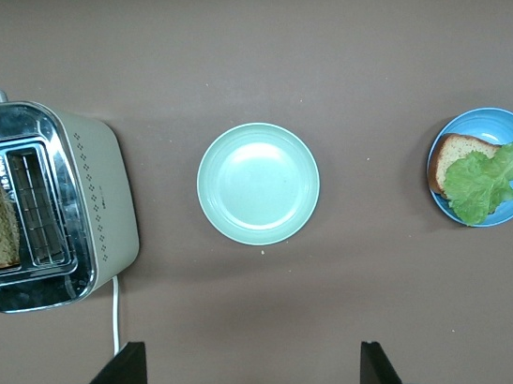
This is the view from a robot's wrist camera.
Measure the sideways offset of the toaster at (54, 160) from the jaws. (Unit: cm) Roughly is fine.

left by 25 cm

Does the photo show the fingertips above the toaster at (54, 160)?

no

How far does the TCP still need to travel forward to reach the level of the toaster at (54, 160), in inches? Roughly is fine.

10 in

